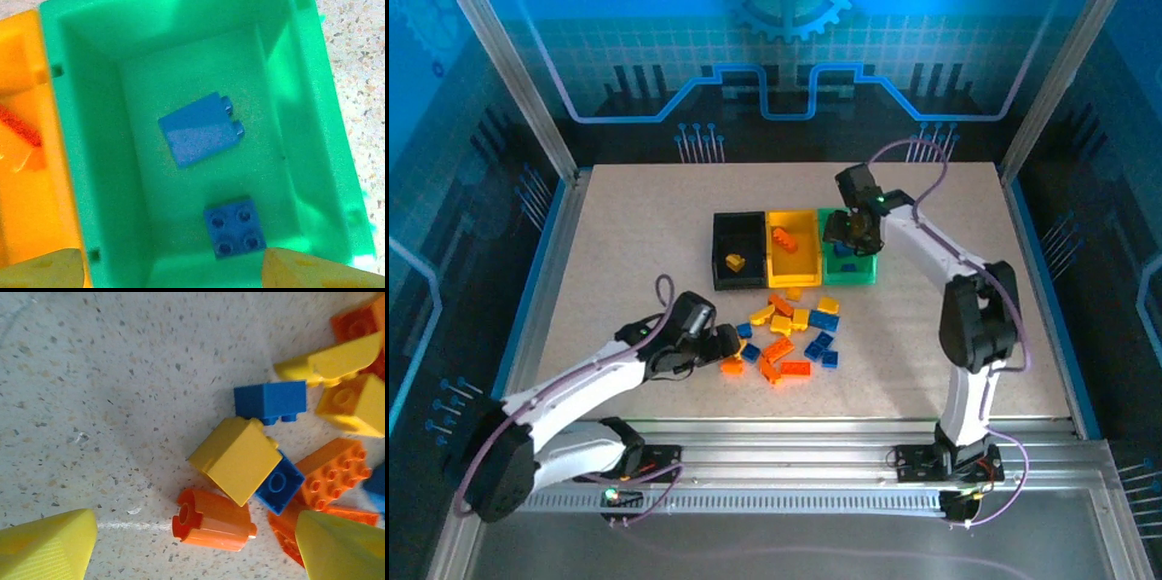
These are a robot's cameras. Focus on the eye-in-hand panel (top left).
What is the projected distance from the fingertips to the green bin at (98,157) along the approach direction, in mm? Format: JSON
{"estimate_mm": 64}
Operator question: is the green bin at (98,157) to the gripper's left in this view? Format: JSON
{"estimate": true}
